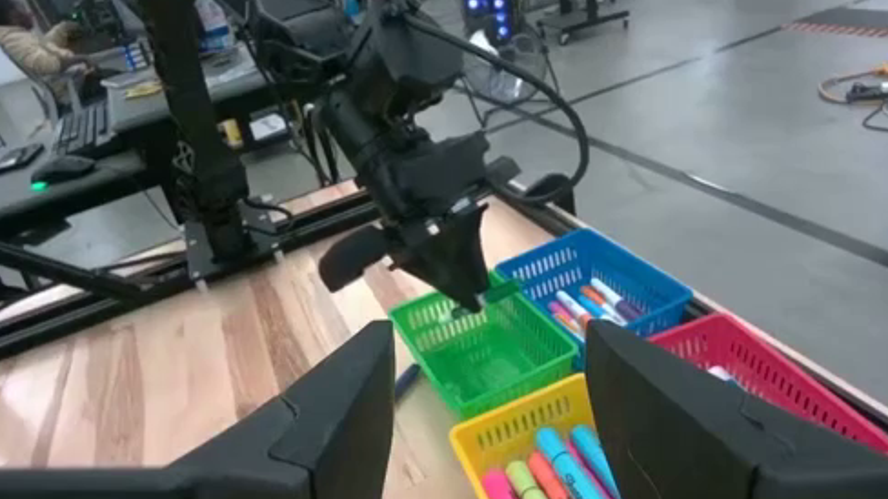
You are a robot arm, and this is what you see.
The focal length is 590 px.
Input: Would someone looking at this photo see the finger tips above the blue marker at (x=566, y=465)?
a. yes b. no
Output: a
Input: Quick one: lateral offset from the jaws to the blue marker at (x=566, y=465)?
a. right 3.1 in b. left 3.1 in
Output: a
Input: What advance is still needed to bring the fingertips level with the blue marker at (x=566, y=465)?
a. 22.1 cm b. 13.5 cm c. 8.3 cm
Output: a
